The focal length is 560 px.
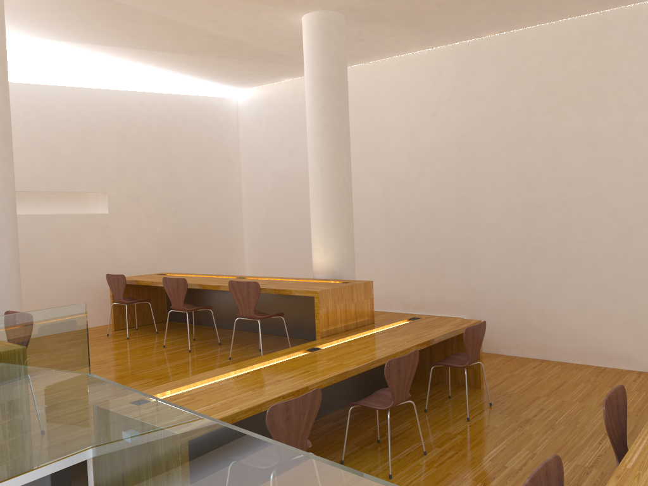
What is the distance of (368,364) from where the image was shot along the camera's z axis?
363 cm

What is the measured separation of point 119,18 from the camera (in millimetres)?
5491

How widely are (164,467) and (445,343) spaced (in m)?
3.25

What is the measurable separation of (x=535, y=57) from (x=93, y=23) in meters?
4.47

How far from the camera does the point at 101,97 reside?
6.95 meters

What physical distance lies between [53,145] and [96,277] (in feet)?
5.35

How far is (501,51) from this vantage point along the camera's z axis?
5986 mm

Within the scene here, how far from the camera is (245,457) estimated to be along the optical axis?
2.04 meters

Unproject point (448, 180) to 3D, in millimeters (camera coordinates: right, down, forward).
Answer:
(1438, -717, 6455)

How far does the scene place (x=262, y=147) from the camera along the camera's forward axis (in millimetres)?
8362

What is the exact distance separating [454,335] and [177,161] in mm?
4860

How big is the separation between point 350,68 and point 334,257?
9.93 ft

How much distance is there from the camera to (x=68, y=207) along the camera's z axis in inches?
269

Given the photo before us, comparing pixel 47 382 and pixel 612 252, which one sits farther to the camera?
pixel 612 252

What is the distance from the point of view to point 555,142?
5678mm

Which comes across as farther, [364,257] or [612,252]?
[364,257]

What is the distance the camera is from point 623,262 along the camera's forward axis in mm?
5342

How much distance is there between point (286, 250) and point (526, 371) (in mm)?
3873

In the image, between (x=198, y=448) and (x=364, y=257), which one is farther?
(x=364, y=257)

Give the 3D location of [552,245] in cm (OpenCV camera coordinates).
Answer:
(234, 3, 575)

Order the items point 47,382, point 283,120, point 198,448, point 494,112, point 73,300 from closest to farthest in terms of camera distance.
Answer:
point 198,448 → point 47,382 → point 494,112 → point 73,300 → point 283,120

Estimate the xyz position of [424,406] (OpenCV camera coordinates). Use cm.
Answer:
(82, 133, 455)

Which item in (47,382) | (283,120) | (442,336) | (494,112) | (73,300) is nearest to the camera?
(47,382)
